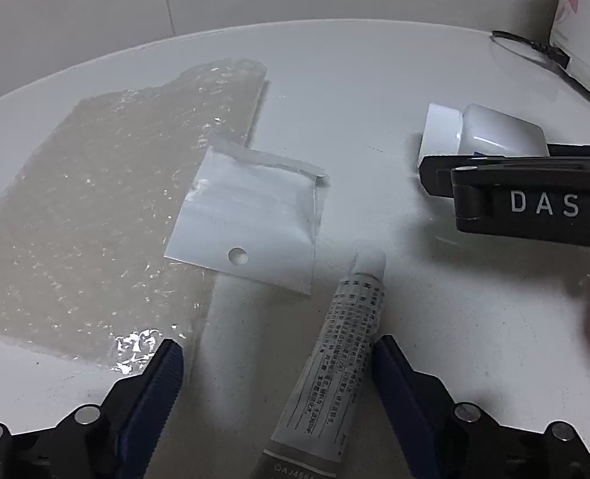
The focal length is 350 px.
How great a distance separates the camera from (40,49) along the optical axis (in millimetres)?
303

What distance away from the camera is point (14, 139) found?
0.25 m

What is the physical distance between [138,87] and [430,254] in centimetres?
27.0

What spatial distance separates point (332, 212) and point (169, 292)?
0.275ft

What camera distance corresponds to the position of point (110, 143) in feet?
0.70

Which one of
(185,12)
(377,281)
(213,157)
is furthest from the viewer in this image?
(185,12)

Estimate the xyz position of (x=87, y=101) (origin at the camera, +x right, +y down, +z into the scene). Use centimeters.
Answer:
(-18.5, -12.8, 26.2)

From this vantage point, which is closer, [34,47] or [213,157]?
[213,157]

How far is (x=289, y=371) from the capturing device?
0.12 metres

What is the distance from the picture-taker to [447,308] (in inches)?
5.38

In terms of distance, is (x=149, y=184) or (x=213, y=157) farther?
(x=149, y=184)

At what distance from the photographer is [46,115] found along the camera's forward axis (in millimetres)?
262

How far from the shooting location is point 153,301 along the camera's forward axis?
0.14m

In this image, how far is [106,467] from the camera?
0.06 metres

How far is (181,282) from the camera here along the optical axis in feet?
0.48

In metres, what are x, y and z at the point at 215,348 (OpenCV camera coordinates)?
(-0.030, 0.042, 0.129)

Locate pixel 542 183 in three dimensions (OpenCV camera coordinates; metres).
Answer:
(0.071, -0.017, 0.082)

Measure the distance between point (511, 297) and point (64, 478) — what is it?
0.565 feet

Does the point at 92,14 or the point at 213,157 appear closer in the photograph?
the point at 213,157

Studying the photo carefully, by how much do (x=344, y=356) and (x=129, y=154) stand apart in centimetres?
17.8

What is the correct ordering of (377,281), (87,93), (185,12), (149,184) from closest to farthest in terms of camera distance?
1. (377,281)
2. (149,184)
3. (87,93)
4. (185,12)

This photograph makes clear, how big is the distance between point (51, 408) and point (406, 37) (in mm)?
425

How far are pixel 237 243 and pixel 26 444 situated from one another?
10.8 centimetres
